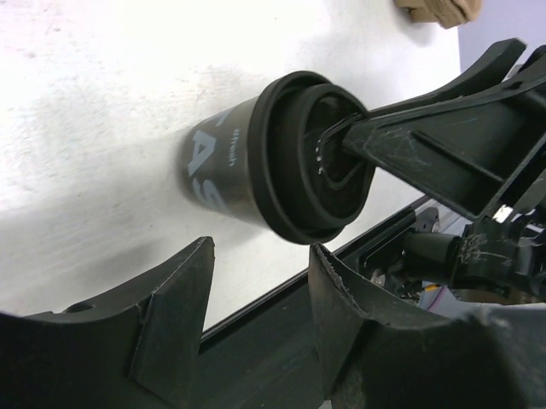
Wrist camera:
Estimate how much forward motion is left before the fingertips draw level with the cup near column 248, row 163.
2.8 cm from the fingertips.

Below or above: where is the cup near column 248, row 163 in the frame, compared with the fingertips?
The cup near column 248, row 163 appears above the fingertips in the frame.

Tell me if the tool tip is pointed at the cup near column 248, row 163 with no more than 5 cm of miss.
yes

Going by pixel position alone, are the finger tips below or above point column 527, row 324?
The finger tips appear above point column 527, row 324 in the picture.

